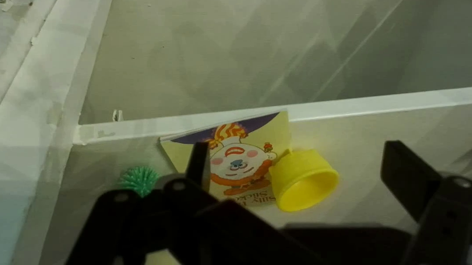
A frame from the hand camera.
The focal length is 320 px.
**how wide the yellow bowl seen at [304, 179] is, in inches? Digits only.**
2.2

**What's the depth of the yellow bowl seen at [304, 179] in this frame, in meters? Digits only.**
0.283

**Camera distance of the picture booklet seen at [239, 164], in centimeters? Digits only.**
29.2

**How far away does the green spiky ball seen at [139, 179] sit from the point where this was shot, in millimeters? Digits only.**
261

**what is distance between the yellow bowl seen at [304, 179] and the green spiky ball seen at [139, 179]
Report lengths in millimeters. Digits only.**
139

